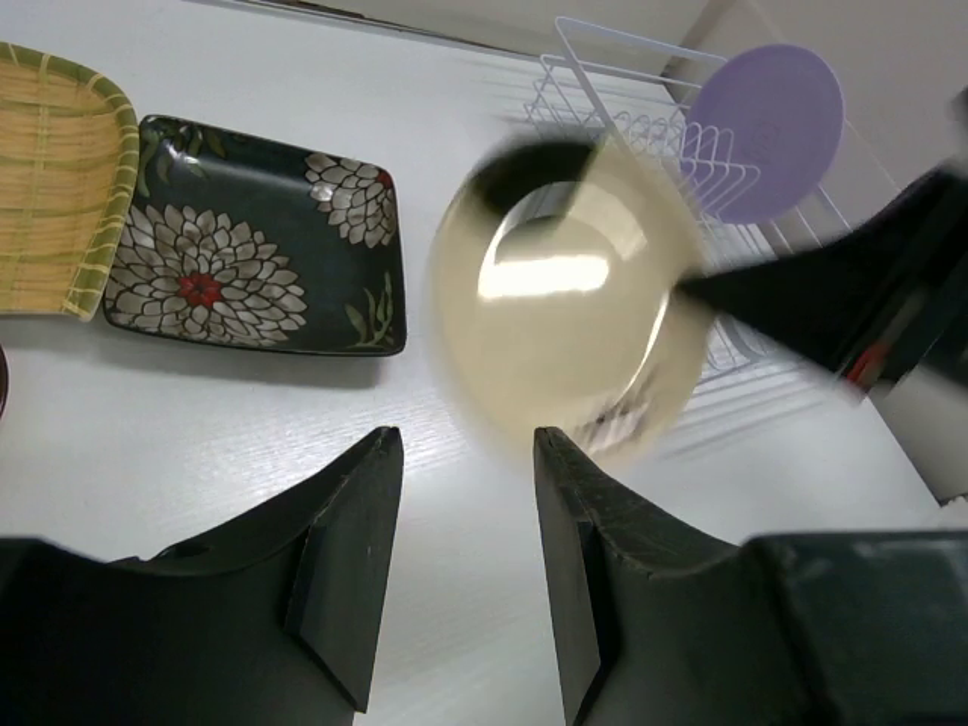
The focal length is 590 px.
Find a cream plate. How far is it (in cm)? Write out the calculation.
Position in the image: (563, 328)
Edge pixels: (544, 187), (614, 461)
Size in pixels = √((614 − 544)² + (461 − 187)²) = 283 px
Real size ≈ 12.5 cm
Depth = focal length × real size ÷ size in pixels = 590 × 12.5 ÷ 283 = 26.1 cm
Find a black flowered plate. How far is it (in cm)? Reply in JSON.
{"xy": [260, 242], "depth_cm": 43.5}
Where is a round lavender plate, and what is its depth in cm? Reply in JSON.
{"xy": [778, 97], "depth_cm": 66.5}
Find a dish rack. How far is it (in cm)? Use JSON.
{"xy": [753, 384], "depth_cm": 64.0}
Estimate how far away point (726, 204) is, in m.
0.72
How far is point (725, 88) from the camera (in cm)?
70.2
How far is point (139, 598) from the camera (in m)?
0.04
